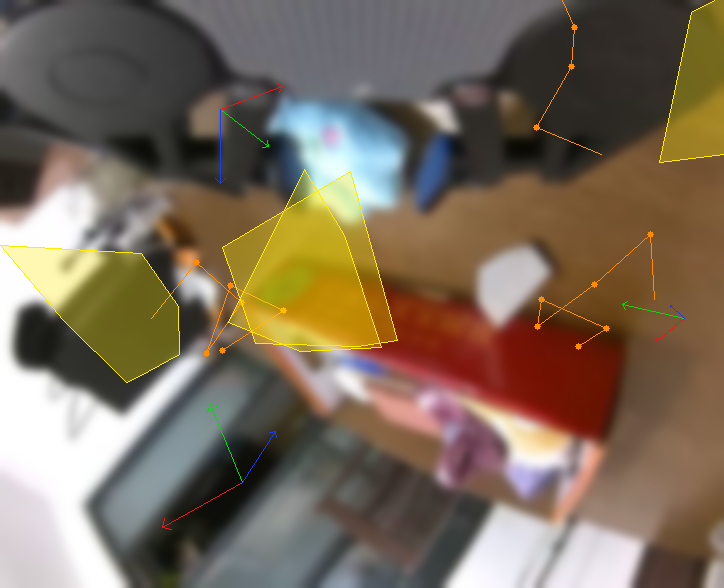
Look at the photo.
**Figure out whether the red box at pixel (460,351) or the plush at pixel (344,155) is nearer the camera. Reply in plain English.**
Between the plush at pixel (344,155) and the red box at pixel (460,351), the lens is nearest to the plush.

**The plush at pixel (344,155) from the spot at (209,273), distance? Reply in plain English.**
From the plush at pixel (344,155) to the spot at (209,273) it is 49.1cm.

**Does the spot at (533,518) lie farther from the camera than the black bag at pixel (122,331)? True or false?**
True

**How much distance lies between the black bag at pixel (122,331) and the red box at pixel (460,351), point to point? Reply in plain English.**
Taking depth into account, the black bag at pixel (122,331) and the red box at pixel (460,351) are 64.6cm apart.

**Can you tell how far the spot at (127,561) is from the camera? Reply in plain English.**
The spot at (127,561) sits 171.4cm from the camera.

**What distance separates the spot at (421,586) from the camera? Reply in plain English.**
The distance between the lens and the spot at (421,586) is 143.3cm.

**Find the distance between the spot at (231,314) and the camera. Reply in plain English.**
Looking through the camera, the spot at (231,314) is about 69.7cm away.

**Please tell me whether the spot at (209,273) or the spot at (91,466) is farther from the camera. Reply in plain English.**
When the spot at (209,273) and the spot at (91,466) are compared by camera distance, the farther is the spot at (91,466).

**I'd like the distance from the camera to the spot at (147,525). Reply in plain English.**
In this image, the depth of the spot at (147,525) is roughly 188.8cm.

